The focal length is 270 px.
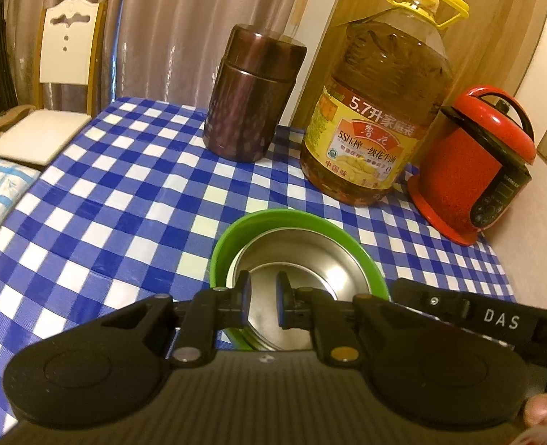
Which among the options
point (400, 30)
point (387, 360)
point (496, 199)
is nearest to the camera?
point (387, 360)

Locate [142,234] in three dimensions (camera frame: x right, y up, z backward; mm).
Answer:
(-140, -13, -265)

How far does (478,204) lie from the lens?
1.224 ft

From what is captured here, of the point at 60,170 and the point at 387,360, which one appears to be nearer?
the point at 387,360

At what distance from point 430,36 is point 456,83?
0.277m

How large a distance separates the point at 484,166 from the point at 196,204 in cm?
45.2

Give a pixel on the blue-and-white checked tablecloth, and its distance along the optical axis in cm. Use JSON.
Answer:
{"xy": [129, 207], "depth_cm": 28.2}

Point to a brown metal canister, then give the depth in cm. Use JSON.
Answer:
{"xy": [251, 102], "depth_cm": 35.1}

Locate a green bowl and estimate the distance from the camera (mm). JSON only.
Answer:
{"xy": [295, 216], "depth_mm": 241}

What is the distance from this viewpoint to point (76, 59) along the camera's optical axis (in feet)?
2.531

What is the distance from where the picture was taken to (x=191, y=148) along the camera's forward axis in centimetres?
39.7

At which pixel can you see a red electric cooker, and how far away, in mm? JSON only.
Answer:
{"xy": [479, 163], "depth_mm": 347}

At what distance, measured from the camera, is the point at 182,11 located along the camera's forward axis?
3.087 ft

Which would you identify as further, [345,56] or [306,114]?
[306,114]

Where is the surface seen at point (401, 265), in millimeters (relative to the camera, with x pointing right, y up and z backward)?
(187, -64, -360)

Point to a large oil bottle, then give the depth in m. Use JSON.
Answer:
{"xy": [378, 120], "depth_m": 0.312}

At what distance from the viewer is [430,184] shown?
0.449 m

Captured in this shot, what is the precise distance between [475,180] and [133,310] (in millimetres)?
492

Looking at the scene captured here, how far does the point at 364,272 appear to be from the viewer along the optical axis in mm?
225

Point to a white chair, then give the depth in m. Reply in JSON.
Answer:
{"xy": [65, 64], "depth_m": 0.771}

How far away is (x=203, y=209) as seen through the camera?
0.320 m

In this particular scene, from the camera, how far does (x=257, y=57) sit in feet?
1.009

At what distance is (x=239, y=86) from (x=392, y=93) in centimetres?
20.2
